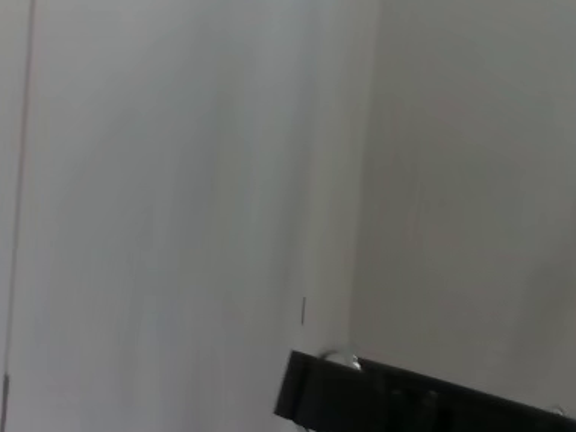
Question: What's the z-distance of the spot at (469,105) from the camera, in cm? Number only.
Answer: 163.4

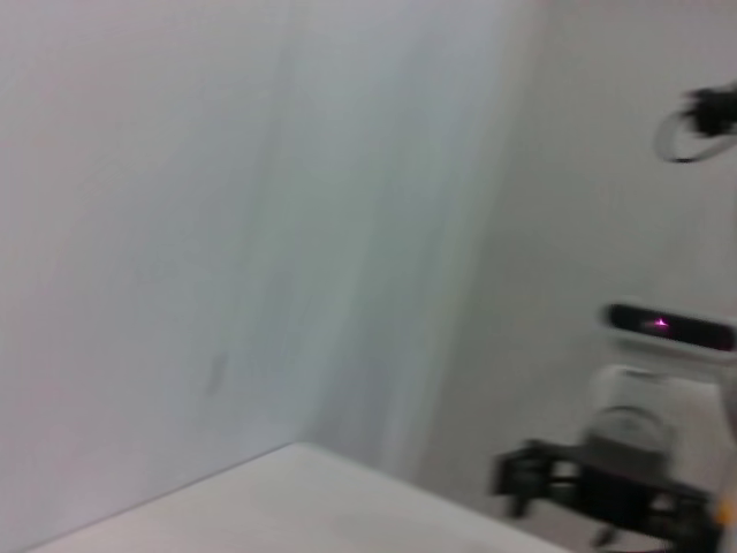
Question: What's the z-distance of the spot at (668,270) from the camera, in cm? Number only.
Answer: 161.5

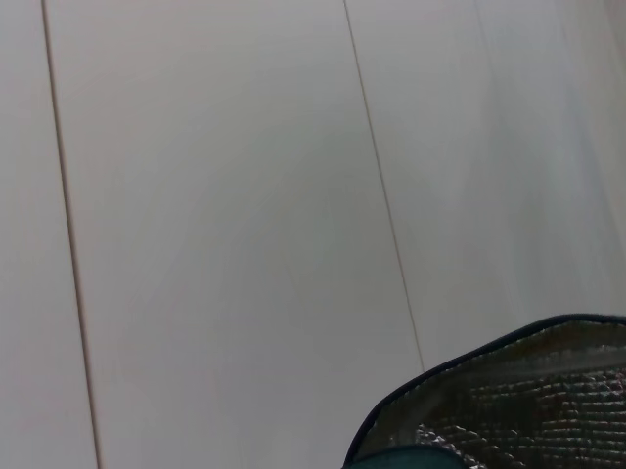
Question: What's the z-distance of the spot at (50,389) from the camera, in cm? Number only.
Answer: 39.5

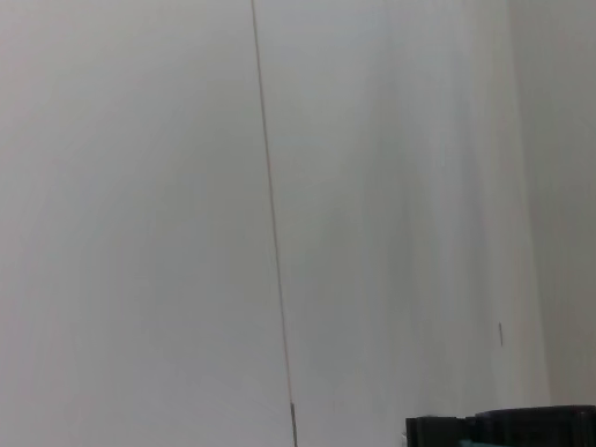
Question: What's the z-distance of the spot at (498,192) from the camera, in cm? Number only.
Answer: 144.6

